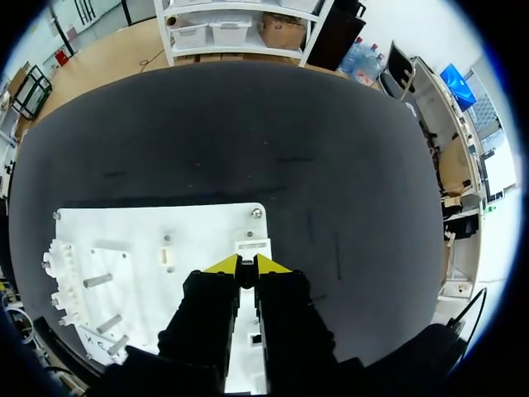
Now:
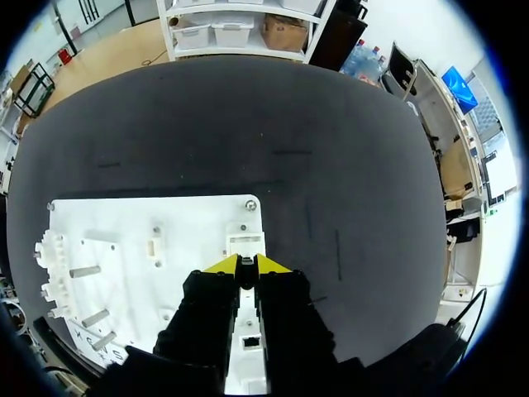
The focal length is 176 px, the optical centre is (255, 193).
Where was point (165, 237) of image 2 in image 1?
[176, 245]
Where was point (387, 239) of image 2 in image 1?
[384, 240]
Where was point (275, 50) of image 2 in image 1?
[273, 48]
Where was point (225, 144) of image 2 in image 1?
[229, 153]
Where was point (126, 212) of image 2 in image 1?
[134, 222]
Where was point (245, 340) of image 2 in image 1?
[253, 337]
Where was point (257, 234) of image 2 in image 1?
[263, 240]
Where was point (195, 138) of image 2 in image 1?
[200, 147]
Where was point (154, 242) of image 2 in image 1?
[165, 250]
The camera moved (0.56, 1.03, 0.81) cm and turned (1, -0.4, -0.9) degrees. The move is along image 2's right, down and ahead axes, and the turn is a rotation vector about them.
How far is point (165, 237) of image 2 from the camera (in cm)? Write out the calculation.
Same point in image 1: (176, 245)
Lens distortion: too large to triangulate
Depth by eye ≈ 13.6 cm
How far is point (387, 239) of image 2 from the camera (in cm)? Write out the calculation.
Same point in image 1: (384, 240)
Lens distortion: too large to triangulate
Depth by eye ≈ 17.0 cm
